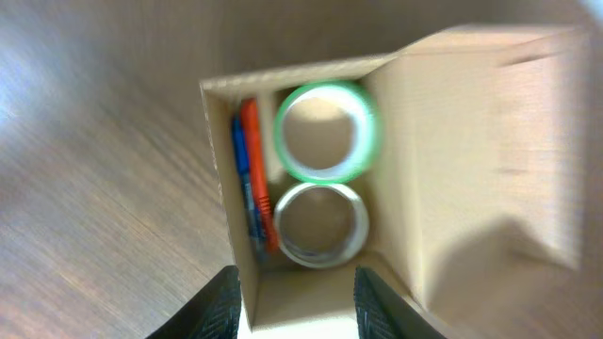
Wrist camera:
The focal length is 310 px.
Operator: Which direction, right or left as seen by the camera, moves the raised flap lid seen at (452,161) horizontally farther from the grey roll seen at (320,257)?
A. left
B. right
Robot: B
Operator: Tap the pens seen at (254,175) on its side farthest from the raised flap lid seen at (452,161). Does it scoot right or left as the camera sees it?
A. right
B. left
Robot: A
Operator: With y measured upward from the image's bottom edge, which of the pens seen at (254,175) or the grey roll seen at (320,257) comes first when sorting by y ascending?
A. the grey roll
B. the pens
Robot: A
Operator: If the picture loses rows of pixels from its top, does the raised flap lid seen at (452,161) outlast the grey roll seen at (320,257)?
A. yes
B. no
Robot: B
